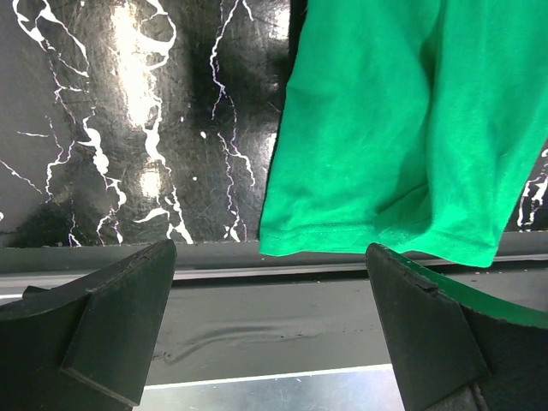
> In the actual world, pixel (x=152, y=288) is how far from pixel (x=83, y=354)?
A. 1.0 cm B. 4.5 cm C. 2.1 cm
B. 4.5 cm
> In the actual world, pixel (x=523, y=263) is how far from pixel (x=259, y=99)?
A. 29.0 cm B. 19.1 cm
A. 29.0 cm
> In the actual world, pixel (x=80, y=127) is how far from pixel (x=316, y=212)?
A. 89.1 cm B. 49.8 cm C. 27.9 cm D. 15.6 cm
D. 15.6 cm
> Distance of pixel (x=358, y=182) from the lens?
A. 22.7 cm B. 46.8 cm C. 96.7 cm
A. 22.7 cm
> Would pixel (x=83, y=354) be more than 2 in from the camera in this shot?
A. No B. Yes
B. Yes
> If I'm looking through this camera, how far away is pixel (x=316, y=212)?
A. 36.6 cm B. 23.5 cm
B. 23.5 cm
